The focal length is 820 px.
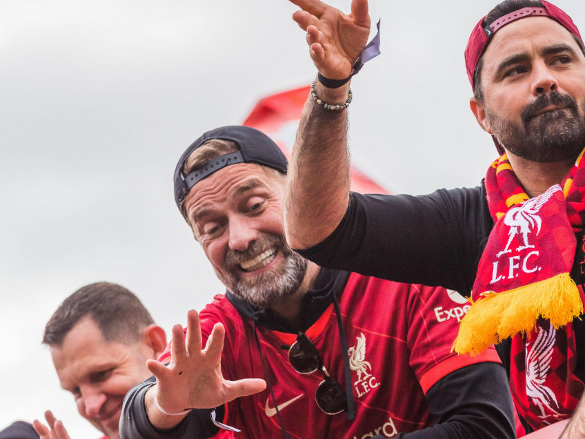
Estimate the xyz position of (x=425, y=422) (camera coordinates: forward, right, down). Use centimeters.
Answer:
(323, 52, 80)

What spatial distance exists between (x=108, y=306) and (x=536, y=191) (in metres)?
2.39

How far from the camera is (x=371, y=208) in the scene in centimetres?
301

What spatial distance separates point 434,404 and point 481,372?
8.4 inches

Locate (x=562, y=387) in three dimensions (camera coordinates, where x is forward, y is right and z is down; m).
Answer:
(2.65, 0.87, 0.54)

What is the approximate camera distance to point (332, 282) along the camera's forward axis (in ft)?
11.6

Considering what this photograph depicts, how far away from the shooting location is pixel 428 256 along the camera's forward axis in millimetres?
2988

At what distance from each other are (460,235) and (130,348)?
1.99m

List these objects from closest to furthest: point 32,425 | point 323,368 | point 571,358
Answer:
1. point 571,358
2. point 323,368
3. point 32,425

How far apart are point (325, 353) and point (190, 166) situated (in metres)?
1.14

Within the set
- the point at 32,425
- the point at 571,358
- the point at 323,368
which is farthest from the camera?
the point at 32,425

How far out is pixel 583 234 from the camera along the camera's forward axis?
8.81 feet

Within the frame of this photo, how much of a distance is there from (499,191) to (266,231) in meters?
1.09

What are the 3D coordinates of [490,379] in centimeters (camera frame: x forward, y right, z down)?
(300, 72, 59)

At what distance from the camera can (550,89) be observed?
2861 mm

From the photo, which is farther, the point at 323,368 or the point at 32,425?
the point at 32,425

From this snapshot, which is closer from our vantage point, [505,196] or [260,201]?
[505,196]

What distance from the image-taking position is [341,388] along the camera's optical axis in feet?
10.8

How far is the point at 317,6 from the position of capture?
2.70 meters

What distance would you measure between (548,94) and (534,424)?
3.77ft

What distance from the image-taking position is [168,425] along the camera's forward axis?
3.01 meters

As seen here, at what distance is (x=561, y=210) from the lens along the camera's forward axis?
2.66 m
